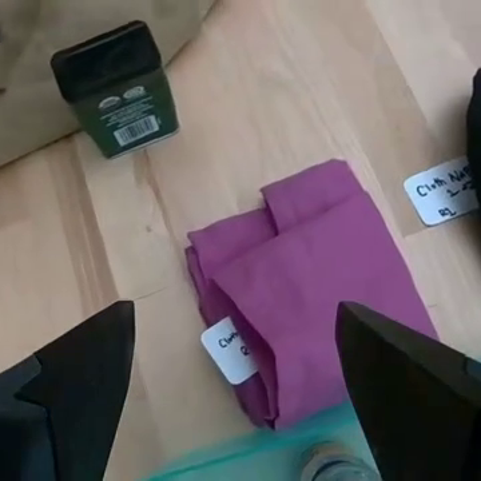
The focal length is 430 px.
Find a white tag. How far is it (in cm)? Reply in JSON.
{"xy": [226, 348], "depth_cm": 24.5}
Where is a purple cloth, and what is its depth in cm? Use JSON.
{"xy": [301, 255], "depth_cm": 24.1}
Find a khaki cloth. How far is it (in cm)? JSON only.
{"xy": [12, 115], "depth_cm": 29.7}
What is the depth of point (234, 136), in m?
0.304
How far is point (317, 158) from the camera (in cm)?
29.4
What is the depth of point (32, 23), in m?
0.308
